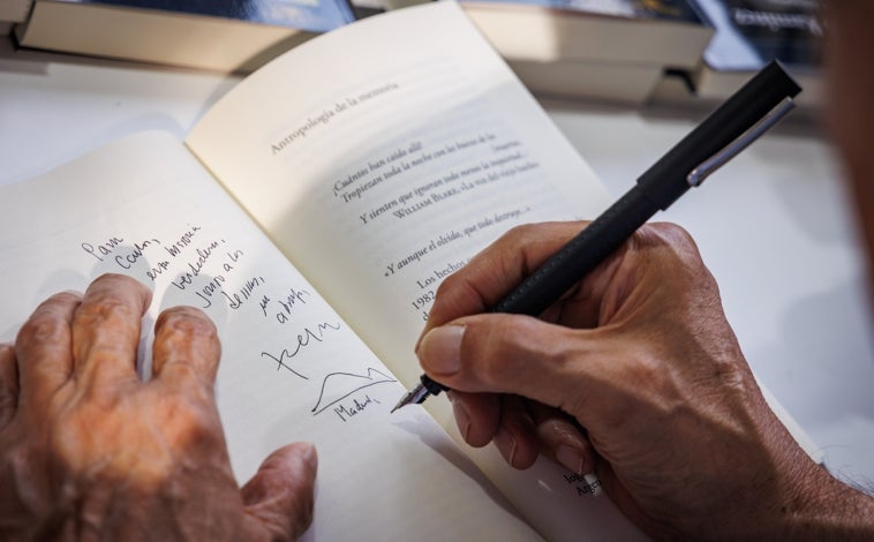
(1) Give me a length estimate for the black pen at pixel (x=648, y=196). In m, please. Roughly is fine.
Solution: Best guess, 0.15m.
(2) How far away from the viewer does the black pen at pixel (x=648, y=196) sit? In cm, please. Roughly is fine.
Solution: About 40cm from the camera.
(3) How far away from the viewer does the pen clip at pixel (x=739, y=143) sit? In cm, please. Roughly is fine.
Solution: It's 40cm away.
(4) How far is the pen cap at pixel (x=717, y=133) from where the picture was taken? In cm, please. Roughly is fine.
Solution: Maybe 40cm.
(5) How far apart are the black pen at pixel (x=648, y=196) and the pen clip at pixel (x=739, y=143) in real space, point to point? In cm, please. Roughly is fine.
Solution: I'd say 3cm.
